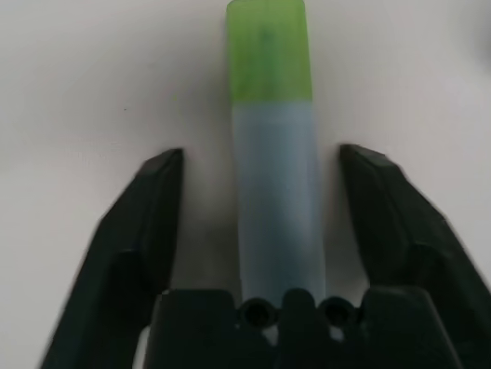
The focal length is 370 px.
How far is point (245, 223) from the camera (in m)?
0.103
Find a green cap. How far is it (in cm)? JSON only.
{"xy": [268, 43], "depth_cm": 11.6}
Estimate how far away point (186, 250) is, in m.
0.119
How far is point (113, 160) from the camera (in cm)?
12.1
